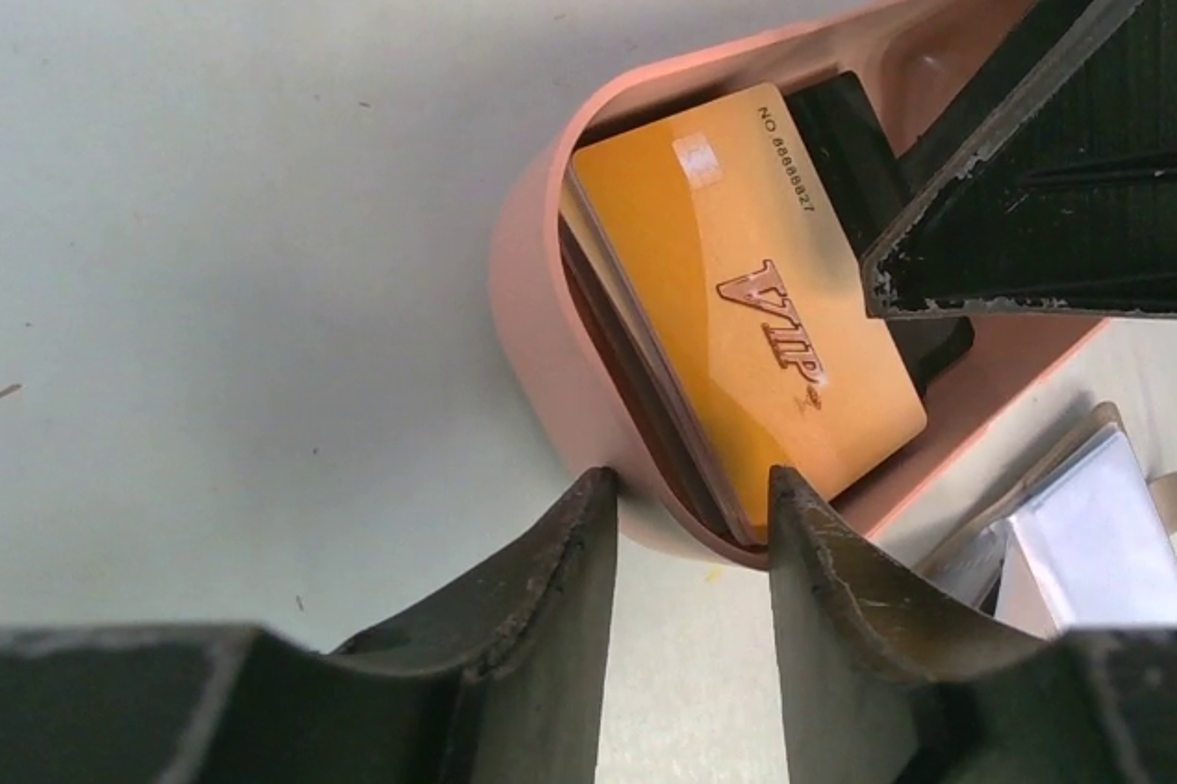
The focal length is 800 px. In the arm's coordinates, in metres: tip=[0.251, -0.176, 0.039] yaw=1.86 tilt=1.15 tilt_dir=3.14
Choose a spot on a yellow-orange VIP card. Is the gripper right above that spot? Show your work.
Yellow-orange VIP card: at (703, 191)
Spot straight below the gripper: (668, 487)
Gap right in the image ≈ 0.002 m
Gap up in the image ≈ 0.060 m
Image right, in the arm's axes = (cos(yaw), sin(yaw)) = (cos(1.86), sin(1.86)) = (-0.285, 0.958)
Image up, in the arm's axes = (-sin(yaw), cos(yaw)) = (-0.958, -0.285)
Move = gap right * image right + gap up * image up = 0.002 * (-0.285, 0.958) + 0.060 * (-0.958, -0.285) = (-0.058, -0.015) m
New position = tip + move = (0.251, -0.176) + (-0.058, -0.015) = (0.193, -0.191) m
Distance to move = sqrt((-0.058)^2 + (-0.015)^2) = 0.060 m
Lined up (within 0.02 m)? 0.060 >= 0.02, so no
